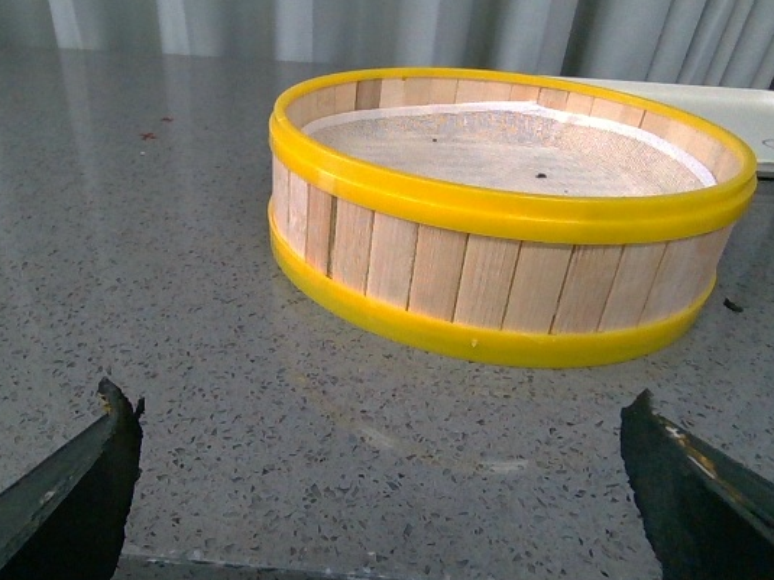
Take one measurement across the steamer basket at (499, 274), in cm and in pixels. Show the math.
Actual size ≈ 18.3 cm
Edges: (272, 182), (721, 251)
Apparent size = √((721 − 272)² + (251 − 182)²) = 454 px
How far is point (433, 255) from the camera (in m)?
0.20
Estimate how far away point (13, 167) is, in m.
0.38
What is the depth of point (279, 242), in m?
0.27
